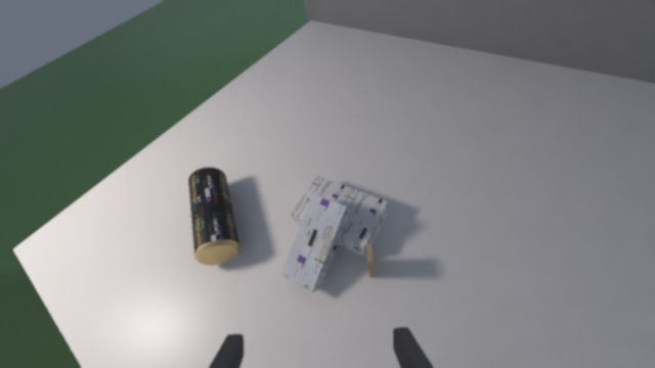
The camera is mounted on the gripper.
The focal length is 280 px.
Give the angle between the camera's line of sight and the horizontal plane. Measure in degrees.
53°.

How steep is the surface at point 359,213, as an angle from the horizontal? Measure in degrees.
0°.

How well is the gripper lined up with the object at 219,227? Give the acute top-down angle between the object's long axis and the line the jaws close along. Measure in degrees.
71°.

